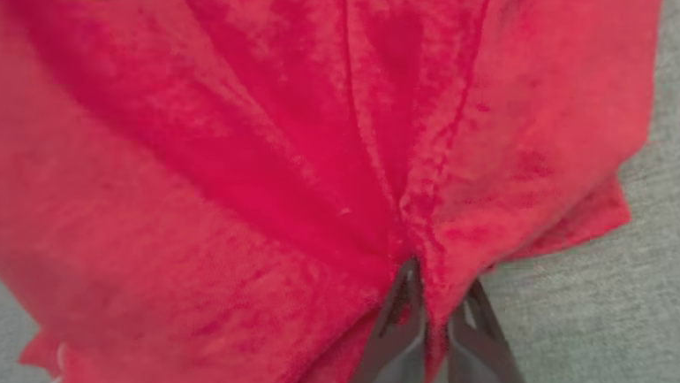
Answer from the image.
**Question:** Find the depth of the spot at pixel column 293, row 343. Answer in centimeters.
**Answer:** Somewhere near 10.5 centimeters.

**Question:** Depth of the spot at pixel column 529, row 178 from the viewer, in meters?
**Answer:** Its depth is about 0.089 meters.

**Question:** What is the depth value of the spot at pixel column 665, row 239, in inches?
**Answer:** Roughly 3.3 inches from the viewpoint.

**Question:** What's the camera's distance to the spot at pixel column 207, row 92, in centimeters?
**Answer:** Roughly 12.1 centimeters.

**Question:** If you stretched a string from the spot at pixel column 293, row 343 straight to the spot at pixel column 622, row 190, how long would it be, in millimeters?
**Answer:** Roughly 85 millimeters in a straight line.

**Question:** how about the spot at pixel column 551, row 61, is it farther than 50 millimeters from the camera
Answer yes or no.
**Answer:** yes

